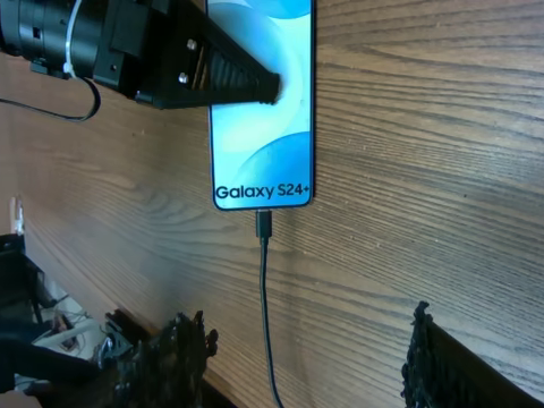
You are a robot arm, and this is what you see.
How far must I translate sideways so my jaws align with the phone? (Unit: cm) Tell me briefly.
For the phone: 3.7 cm to the left.
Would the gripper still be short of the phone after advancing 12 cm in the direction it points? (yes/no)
yes
